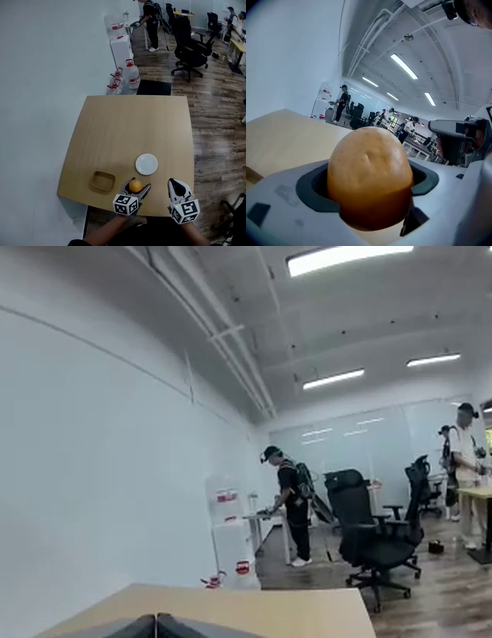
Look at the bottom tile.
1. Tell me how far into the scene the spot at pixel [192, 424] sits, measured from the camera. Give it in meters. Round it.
2.05
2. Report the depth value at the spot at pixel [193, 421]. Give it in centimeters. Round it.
211
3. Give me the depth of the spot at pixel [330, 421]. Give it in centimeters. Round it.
504
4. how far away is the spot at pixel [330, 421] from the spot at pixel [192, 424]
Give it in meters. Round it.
3.72
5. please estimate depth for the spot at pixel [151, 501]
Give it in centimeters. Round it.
120
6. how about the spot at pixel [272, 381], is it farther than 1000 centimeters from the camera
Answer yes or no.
No
